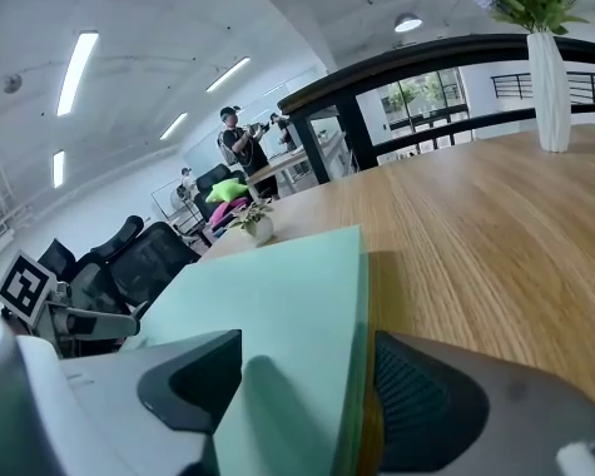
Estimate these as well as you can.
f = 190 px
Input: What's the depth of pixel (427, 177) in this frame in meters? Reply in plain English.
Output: In camera coordinates, pixel (427, 177) has a depth of 0.3 meters.
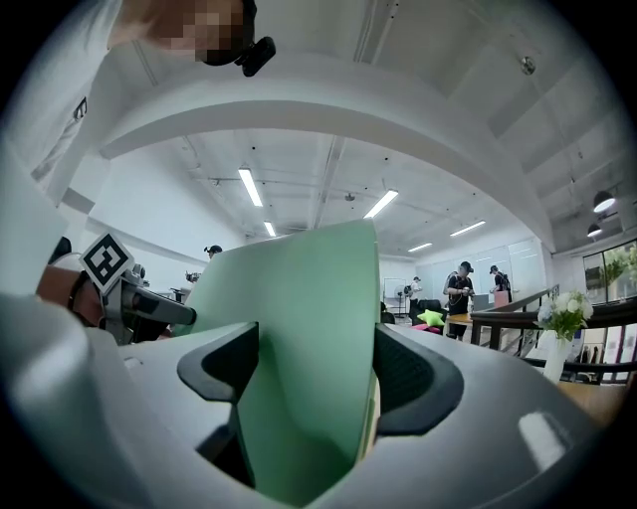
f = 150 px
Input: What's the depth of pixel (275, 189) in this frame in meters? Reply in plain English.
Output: In camera coordinates, pixel (275, 189) has a depth of 3.5 meters.
